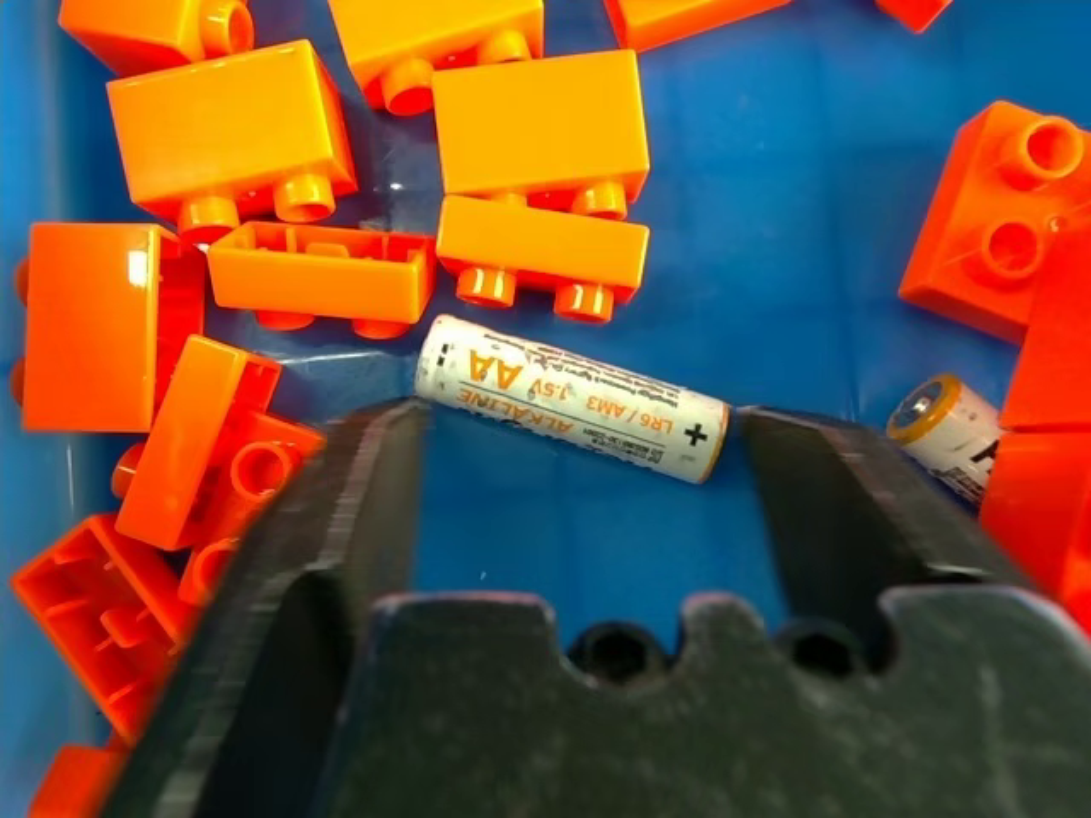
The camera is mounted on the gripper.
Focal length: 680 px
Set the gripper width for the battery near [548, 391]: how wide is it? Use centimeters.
about 1.3cm
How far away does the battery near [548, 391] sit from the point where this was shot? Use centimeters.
about 9.7cm
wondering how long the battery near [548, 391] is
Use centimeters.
about 4.5cm
